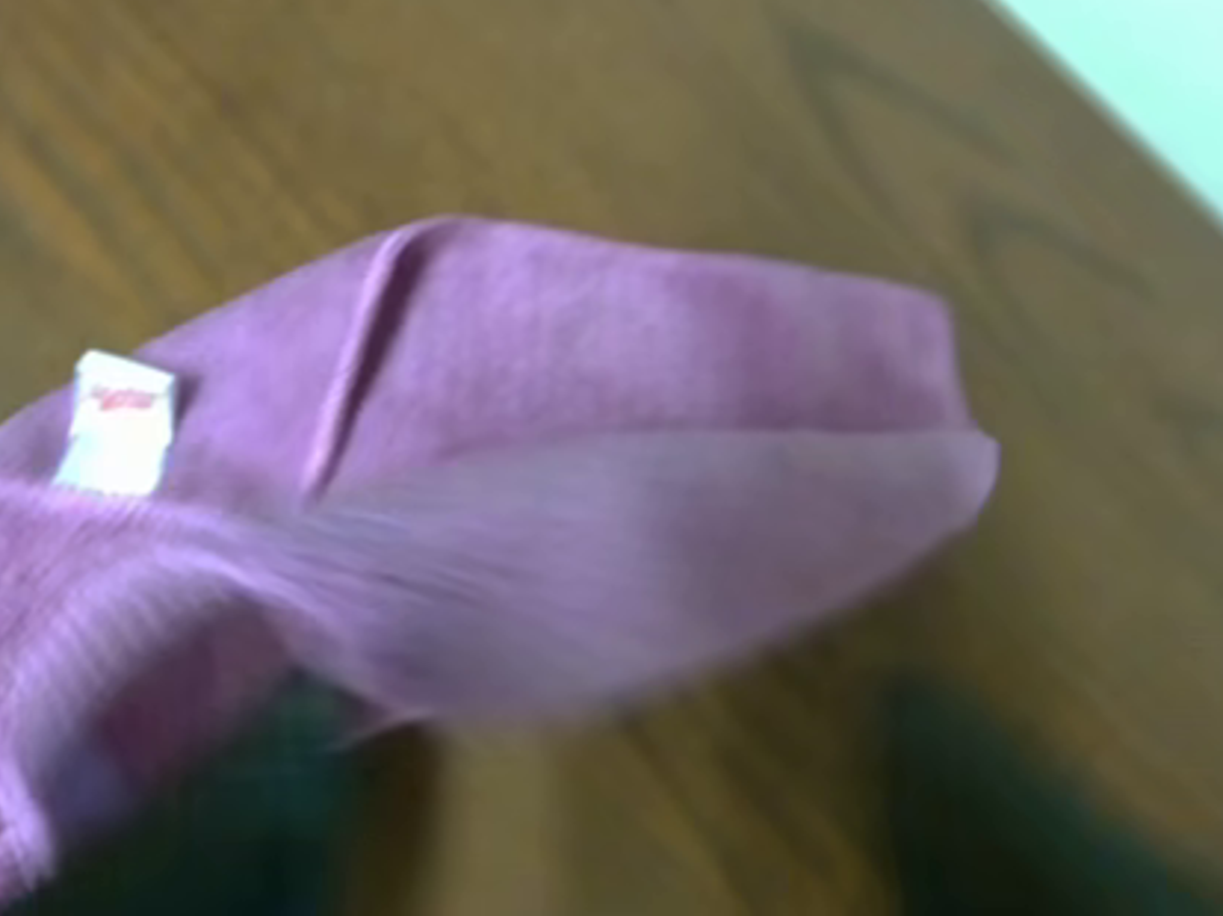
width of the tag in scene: 23 millimetres.
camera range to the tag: 225 millimetres.
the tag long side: 32 millimetres.
